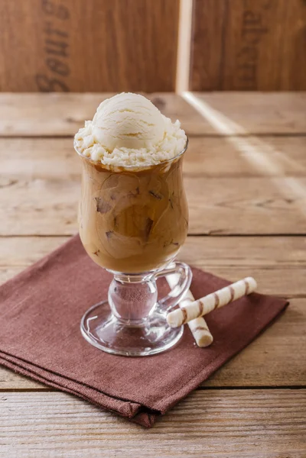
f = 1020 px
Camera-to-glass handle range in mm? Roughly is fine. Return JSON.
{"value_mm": 753}

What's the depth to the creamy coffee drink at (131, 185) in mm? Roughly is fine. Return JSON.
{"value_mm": 673}

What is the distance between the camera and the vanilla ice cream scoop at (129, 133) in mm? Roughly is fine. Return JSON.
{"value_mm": 674}

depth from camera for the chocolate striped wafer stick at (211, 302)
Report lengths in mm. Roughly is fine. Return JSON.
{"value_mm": 739}

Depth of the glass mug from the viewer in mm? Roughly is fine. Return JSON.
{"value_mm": 692}

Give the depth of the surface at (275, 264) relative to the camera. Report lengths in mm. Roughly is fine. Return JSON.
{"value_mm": 828}

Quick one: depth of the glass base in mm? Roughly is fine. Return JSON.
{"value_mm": 734}

